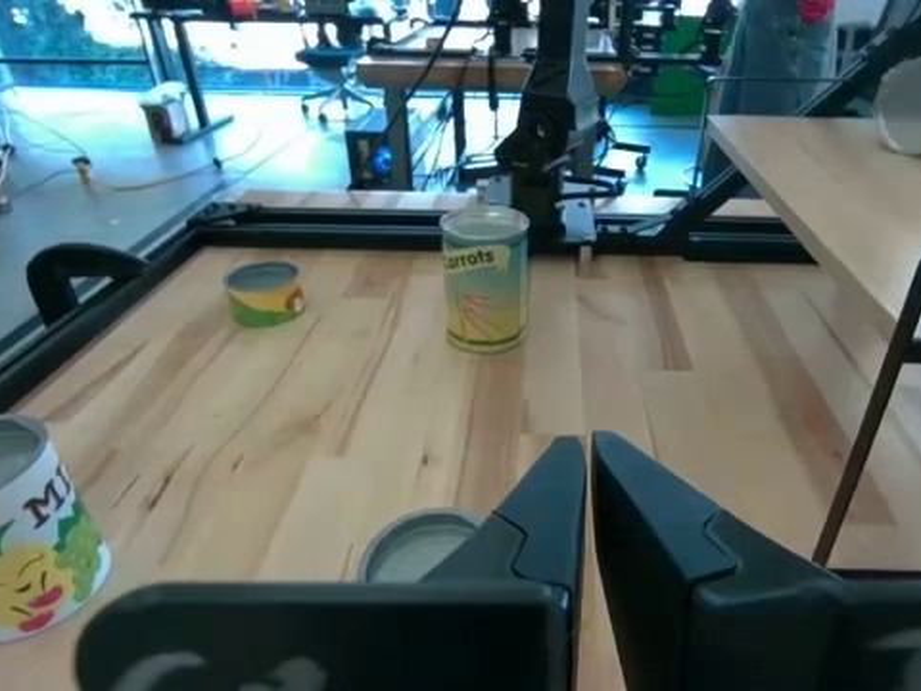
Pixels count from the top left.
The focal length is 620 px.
From the camera's view, which side of the pineapple can at <6, 546> should you push, right or left, to slide it toward the yellow-green can at <484, 229>?

left

If this image were projected onto a thin translucent screen, which side of the yellow-green can at <484, 229> would the pineapple can at <6, 546> seem to be on, right or left, to someone standing beside the projector?

left

Moving straight at a fixed speed, which of the pineapple can at <6, 546> or the yellow-green can at <484, 229> would take the camera more seconds to touch?

the yellow-green can

Using a depth slice that isolates whichever of the pineapple can at <6, 546> and the yellow-green can at <484, 229> is nearer, would the slice exclude the yellow-green can at <484, 229>?

yes

